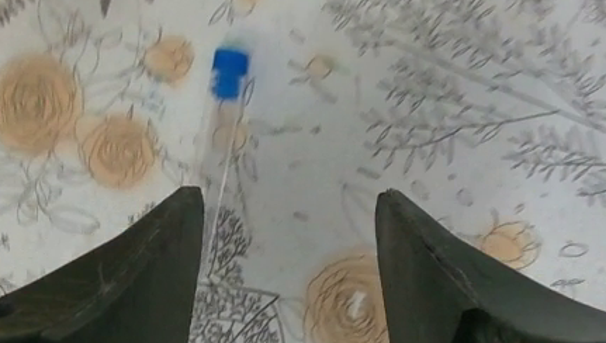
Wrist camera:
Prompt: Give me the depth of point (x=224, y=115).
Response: About 225 mm

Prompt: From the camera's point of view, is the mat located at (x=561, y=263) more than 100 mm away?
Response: Yes

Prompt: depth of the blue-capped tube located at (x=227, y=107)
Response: About 225 mm

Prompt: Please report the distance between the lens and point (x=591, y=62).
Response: About 214 mm

